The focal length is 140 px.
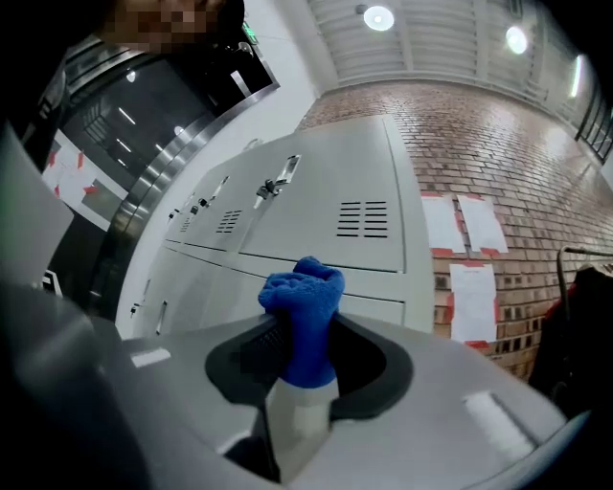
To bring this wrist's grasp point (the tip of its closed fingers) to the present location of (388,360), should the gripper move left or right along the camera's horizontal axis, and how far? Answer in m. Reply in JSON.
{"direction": "right", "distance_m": 0.041}

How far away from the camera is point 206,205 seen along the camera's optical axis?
40.6cm

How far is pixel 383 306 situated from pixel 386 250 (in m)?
0.062

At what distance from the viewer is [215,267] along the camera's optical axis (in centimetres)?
25.3

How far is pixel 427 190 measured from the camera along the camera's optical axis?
0.570m

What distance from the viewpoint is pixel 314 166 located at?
27.8 centimetres

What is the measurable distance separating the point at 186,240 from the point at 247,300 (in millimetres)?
357

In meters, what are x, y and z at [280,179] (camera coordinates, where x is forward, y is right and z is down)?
(0.302, -0.062, -0.141)

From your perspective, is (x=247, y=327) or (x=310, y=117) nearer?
(x=247, y=327)

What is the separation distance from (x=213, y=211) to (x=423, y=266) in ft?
1.579

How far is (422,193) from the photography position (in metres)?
0.576

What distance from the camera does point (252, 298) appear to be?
7.47 inches

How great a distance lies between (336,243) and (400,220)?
8.6cm

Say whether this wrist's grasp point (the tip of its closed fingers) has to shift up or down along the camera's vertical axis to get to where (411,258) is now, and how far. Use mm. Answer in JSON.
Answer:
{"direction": "up", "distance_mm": 36}

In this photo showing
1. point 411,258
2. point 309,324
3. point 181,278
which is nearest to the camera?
point 309,324

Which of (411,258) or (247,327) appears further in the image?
(411,258)

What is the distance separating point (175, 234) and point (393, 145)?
73.5 cm

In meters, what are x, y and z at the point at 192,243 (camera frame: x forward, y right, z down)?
(0.342, -0.322, 0.002)

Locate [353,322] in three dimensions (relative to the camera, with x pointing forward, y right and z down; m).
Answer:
(0.083, 0.029, 0.051)

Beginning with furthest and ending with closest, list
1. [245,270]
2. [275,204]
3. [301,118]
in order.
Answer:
[301,118] > [275,204] > [245,270]

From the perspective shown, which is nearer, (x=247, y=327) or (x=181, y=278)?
(x=247, y=327)

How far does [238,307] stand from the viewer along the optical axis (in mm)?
191

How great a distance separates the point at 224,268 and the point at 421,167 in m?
1.002

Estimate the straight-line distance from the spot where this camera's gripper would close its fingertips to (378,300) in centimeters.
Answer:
8.2

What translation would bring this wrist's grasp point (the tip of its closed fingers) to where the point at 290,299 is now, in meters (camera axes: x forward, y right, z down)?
(-0.010, -0.005, -0.014)

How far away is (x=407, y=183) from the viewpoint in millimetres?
178

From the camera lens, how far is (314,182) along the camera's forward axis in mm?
253
